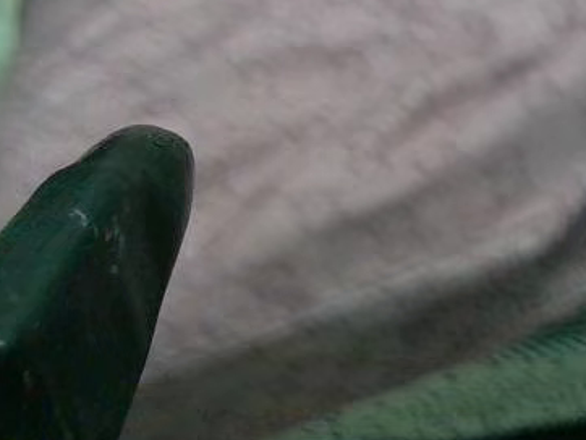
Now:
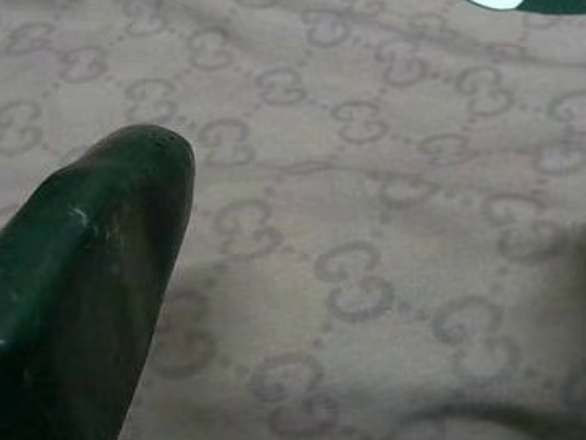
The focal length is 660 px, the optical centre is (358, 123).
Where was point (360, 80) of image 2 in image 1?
[457, 28]
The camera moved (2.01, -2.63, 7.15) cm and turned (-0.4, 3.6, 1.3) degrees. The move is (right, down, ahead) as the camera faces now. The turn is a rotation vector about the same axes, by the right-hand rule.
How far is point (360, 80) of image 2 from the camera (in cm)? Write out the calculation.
Same point in image 1: (457, 28)
Lens distortion: small
With the camera's turn undone = (457, 28) rotated by (0.4, -3.6, -1.3) degrees = (413, 22)
Shift in y = 22 - 80 = -58 px
Pixels from centre = 22 - 123 = -101 px
Depth = (focal length · move down - pixels from centre · move ahead) / shift = (660 · (-2.63) - (-101) · 7.15) / (-58) = (-1735.8 - (-722.15)) / (-58) = -1013.65 / (-58) = 17.5 cm
